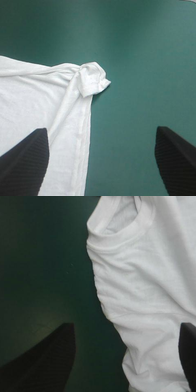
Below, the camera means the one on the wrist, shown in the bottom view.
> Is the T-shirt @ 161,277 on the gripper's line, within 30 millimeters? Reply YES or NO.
NO.
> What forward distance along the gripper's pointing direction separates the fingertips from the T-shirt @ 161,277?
169 millimeters.
